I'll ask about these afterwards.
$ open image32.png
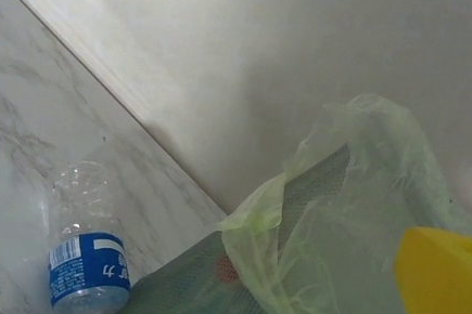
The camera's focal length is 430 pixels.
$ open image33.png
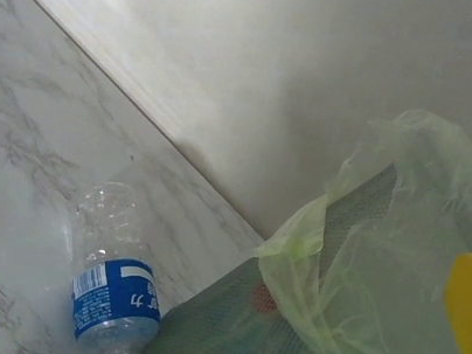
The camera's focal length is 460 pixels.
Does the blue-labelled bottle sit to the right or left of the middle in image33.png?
Left.
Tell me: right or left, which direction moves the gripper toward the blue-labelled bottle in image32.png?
Left.
